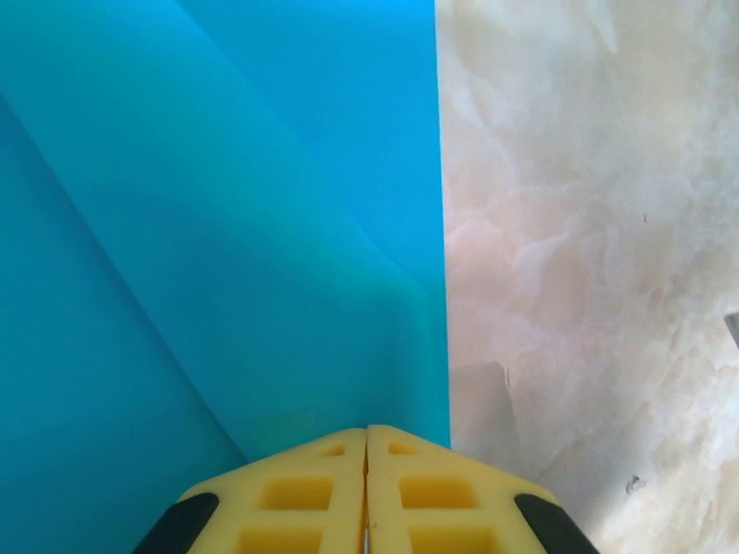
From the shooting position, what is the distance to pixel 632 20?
0.118 m

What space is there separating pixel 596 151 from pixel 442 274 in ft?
0.195

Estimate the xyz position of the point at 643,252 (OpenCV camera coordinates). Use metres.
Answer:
(0.086, -0.009, 0.138)

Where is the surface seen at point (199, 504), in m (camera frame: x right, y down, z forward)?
(-0.022, 0.030, 0.061)

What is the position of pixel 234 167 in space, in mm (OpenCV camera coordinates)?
(-19, -17, 68)

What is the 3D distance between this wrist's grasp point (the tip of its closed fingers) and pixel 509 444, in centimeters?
4.6

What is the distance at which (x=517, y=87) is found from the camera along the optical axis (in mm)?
101

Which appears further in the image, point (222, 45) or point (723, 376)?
point (723, 376)

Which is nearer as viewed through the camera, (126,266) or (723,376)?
(126,266)

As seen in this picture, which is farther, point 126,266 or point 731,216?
point 731,216

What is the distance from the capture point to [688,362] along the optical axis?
165 mm

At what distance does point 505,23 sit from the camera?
0.316 feet

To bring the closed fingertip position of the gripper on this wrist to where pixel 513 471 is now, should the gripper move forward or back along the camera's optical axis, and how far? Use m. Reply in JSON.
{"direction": "forward", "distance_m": 0.028}

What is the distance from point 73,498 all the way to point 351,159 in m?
0.067

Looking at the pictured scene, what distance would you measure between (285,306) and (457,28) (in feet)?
0.213

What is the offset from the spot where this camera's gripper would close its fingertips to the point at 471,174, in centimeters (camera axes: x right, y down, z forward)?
(2.3, -5.7, 0.4)

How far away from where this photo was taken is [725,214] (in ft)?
0.535

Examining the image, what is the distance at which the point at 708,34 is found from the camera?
0.454 feet

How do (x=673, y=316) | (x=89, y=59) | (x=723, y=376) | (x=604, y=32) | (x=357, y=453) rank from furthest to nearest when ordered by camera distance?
(x=723, y=376) > (x=673, y=316) > (x=604, y=32) > (x=357, y=453) > (x=89, y=59)

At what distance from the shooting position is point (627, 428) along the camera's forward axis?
0.149m

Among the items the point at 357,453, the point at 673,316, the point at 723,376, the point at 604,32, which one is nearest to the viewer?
the point at 357,453

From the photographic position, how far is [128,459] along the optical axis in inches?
2.64

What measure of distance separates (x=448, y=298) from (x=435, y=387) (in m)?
0.020

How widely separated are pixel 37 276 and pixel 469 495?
0.067 metres

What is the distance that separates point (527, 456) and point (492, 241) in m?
0.062

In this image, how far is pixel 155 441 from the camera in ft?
0.225

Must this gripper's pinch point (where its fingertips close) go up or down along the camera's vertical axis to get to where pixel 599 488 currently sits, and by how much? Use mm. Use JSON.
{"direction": "down", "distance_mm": 33}
